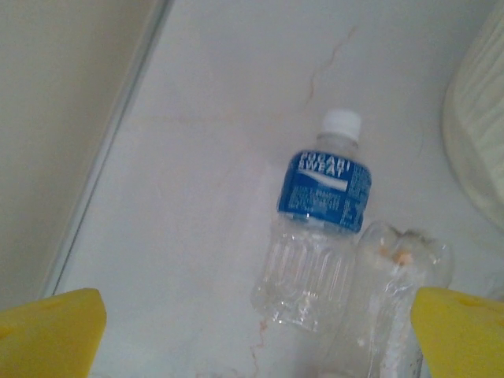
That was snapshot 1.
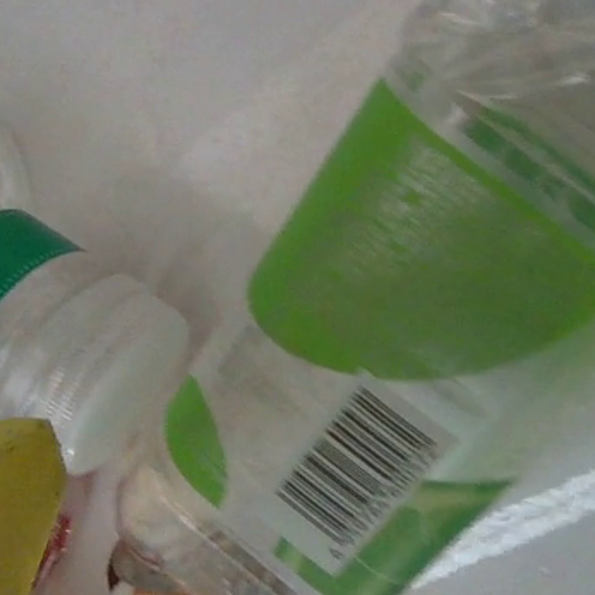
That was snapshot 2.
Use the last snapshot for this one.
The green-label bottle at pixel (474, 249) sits 0.03 metres from the gripper's fingertips.
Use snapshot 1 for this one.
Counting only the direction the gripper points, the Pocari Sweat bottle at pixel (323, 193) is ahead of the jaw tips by 0.12 metres.
